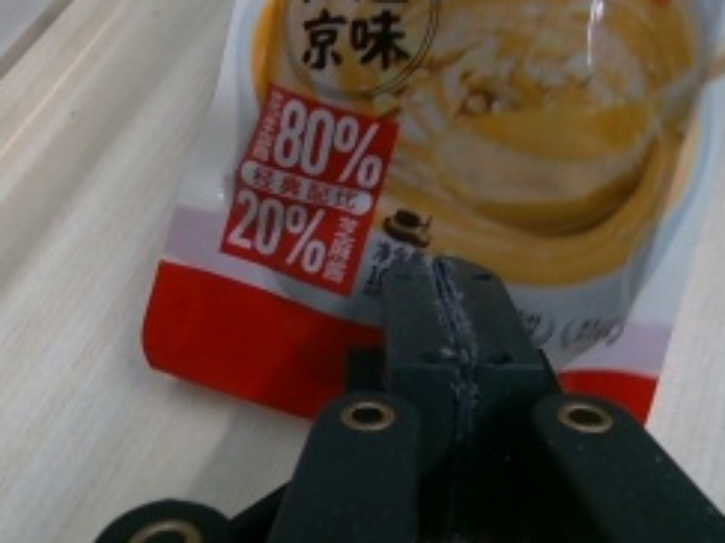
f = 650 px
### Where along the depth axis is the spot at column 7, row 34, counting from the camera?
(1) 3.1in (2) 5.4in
(2)

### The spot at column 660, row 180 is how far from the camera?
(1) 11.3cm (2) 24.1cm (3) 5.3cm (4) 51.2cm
(1)

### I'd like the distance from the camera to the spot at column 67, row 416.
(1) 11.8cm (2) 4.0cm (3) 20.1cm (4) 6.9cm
(1)

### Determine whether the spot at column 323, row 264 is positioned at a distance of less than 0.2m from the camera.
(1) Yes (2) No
(1)

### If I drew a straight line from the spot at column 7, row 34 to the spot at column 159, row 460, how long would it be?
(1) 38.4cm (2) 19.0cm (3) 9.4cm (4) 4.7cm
(3)

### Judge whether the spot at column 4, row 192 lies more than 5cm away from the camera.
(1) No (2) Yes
(2)

